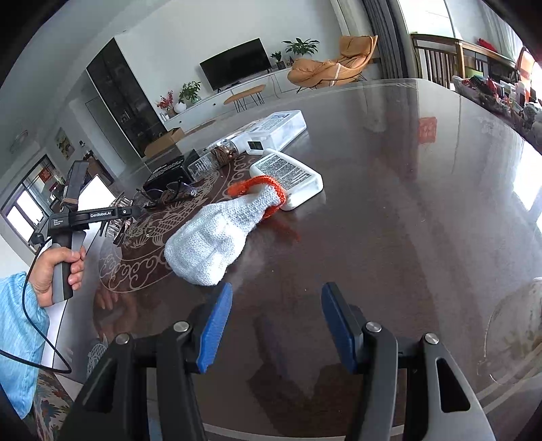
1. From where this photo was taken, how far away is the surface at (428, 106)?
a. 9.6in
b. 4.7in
a.
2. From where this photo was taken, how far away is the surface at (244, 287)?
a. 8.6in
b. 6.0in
b.
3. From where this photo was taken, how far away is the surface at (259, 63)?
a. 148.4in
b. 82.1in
b.
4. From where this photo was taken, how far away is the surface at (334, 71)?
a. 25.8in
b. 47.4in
b.
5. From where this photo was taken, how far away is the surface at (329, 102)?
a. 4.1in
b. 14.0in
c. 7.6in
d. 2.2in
b.
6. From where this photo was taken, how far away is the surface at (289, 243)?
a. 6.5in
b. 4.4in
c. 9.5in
a.
